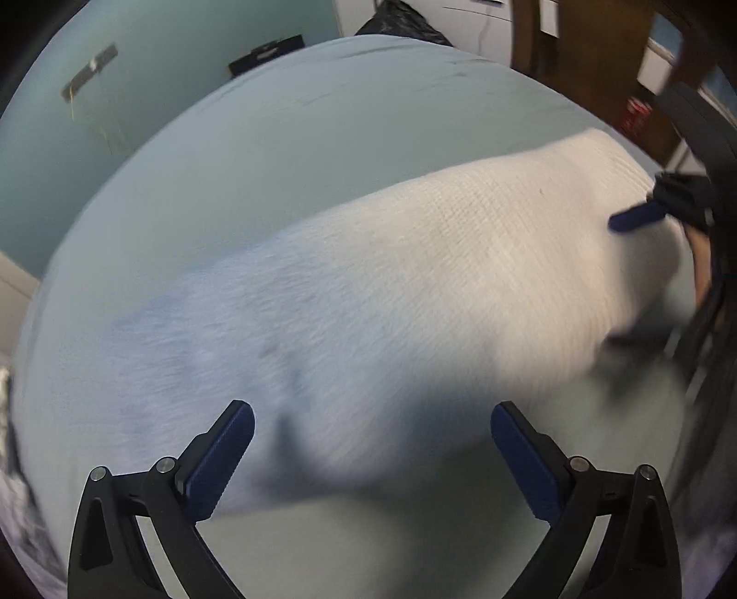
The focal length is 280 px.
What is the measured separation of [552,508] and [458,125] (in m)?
0.308

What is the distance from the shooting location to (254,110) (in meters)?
0.302

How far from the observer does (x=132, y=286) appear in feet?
0.865

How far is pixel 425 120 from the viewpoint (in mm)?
237

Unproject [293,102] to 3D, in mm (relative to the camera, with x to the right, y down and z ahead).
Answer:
(-107, -286, 285)

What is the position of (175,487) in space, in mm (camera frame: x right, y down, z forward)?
(-58, 49, 56)

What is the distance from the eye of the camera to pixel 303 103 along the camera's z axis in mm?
279

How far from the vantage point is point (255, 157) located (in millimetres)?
266

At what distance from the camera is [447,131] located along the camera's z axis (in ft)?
0.752

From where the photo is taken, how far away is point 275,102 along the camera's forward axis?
0.295m

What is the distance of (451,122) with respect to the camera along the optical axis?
231 millimetres

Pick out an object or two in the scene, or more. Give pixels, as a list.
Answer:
- teal wall [137,69]
